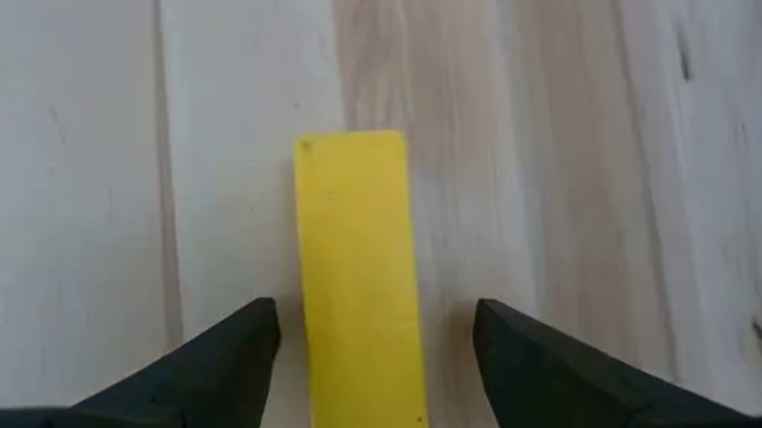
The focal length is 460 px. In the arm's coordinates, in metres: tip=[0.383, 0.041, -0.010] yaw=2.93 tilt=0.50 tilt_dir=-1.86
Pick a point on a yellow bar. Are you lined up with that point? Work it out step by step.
Yellow bar: pixel (355, 270)
Going straight down, the gripper lands at: (376, 319)
Gap right in the picture ≈ -0.006 m
Gap up in the picture ≈ 0.010 m
Picture right, in the arm's axes = (cos(yaw), sin(yaw)) = (cos(2.93), sin(2.93)) = (-0.978, 0.210)
Picture up, in the arm's axes = (-sin(yaw), cos(yaw)) = (-0.210, -0.978)
Move = gap right * picture right + gap up * picture up = -0.006 * (-0.978, 0.210) + 0.010 * (-0.210, -0.978) = (0.004, -0.011) m
New position = tip + move = (0.383, 0.041) + (0.004, -0.011) = (0.387, 0.030) m
Length of the move = sqrt(0.004^2 + (-0.011)^2) = 0.012 m
Lined up (within 0.02 m)? 0.012 < 0.02, so yes
